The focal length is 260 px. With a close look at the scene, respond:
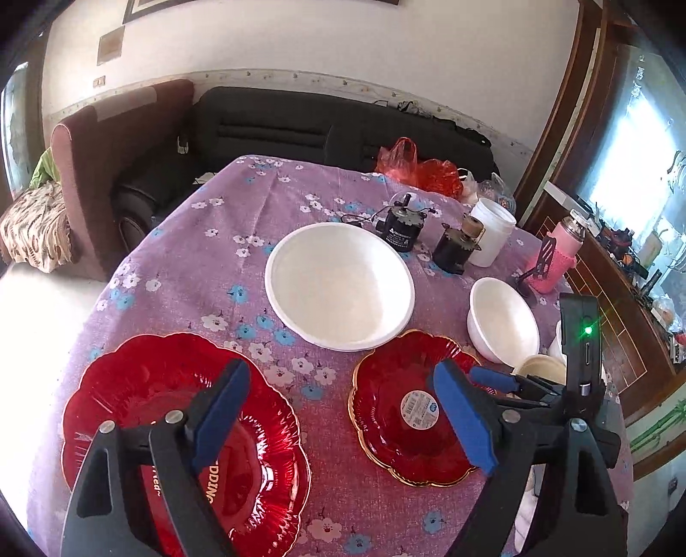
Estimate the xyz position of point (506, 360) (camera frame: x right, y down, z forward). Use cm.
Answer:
(19.5, 8.6, 26.3)

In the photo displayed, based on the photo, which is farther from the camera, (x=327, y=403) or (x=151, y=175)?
(x=151, y=175)

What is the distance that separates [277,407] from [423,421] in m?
0.146

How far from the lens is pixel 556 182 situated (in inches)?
40.52

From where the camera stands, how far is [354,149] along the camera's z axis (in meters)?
1.228

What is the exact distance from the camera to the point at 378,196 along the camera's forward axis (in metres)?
0.534

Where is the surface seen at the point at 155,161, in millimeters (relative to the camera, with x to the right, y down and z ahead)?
(-937, -637, 963)

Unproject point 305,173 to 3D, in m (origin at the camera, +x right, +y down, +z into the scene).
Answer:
(-0.082, -0.258, 0.546)

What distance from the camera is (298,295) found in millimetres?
276

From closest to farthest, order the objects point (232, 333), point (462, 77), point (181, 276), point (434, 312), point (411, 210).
point (232, 333) → point (181, 276) → point (434, 312) → point (411, 210) → point (462, 77)

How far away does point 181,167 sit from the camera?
103.3 cm

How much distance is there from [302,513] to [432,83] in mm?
1838

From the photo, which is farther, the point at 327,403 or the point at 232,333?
the point at 232,333

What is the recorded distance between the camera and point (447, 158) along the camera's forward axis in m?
1.254

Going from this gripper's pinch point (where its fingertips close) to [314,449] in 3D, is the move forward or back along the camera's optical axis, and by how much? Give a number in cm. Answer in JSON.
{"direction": "forward", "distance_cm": 6.2}

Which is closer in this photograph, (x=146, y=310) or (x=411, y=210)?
(x=146, y=310)

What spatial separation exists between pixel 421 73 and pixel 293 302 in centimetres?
163.9

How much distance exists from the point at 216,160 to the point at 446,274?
1.357 m

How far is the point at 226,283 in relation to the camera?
28.9 centimetres

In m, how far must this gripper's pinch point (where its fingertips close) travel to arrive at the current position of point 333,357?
0.136

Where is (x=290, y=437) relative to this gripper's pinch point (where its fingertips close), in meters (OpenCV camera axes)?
(-0.036, 0.070, 0.031)

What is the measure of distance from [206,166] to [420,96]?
1320mm

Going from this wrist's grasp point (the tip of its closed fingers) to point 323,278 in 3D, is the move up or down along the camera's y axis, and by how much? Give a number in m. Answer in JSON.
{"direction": "up", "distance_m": 0.047}

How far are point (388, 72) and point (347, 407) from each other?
167.8 cm

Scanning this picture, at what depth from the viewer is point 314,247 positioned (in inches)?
11.52

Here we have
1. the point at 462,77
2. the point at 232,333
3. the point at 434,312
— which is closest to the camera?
the point at 232,333

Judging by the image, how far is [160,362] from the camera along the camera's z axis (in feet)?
0.575
